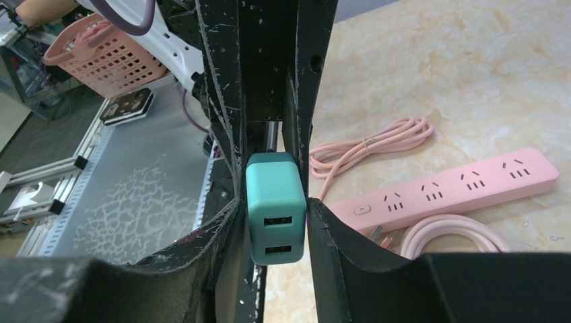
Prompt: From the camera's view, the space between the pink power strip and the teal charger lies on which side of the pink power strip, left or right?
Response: left

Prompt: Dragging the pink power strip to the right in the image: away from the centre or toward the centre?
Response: away from the centre

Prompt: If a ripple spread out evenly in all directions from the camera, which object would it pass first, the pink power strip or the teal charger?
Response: the teal charger

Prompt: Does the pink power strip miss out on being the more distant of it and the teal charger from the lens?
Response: no

